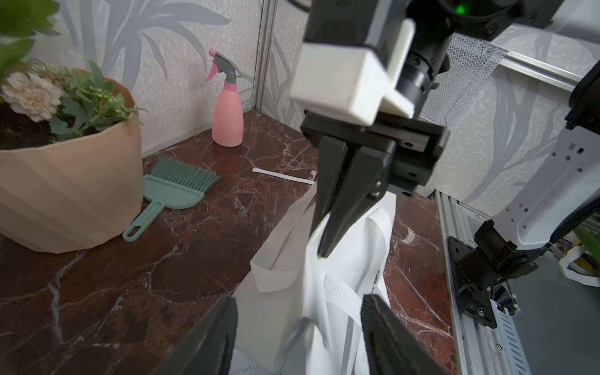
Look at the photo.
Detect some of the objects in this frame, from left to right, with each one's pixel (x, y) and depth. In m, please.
- green brush: [172, 184]; 0.427 m
- pink spray bottle: [227, 122]; 0.544 m

